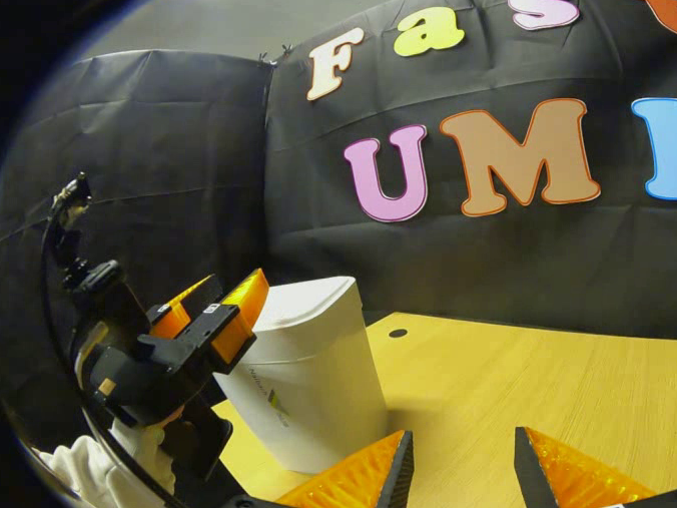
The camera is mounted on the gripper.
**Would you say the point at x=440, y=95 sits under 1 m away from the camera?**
Yes

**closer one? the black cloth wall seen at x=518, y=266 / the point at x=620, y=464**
point at x=620, y=464

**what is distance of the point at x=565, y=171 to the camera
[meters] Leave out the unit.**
0.589

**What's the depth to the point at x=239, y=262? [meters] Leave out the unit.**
1.207

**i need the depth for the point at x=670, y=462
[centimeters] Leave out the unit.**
15.6

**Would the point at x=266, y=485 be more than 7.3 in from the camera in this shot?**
Yes

